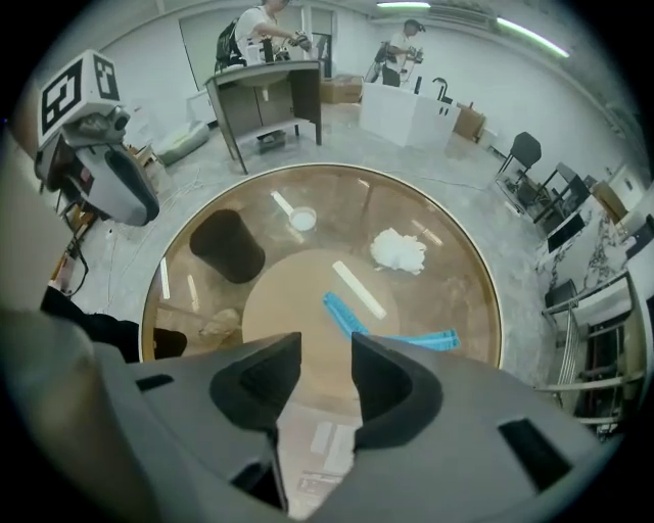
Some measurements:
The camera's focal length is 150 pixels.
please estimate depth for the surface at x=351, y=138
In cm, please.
Roughly 134 centimetres

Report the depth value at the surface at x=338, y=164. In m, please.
Roughly 0.31 metres

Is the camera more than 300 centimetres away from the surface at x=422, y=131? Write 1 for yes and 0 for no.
0

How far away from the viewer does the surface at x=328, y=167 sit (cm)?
Roughly 31 centimetres

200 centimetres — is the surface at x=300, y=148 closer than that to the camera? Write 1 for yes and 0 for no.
1

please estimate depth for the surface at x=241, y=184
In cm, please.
Roughly 28 centimetres

